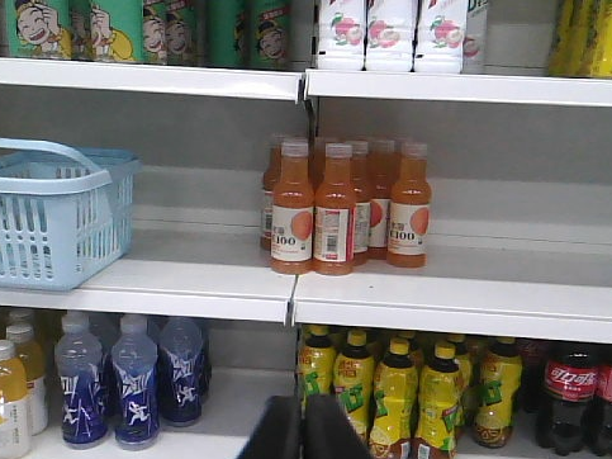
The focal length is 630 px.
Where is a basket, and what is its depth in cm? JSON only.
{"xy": [42, 209], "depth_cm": 80.4}
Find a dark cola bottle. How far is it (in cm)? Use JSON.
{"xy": [572, 370], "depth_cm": 101.1}
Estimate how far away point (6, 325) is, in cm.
106.6
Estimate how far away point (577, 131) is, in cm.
110.3
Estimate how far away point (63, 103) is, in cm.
115.5
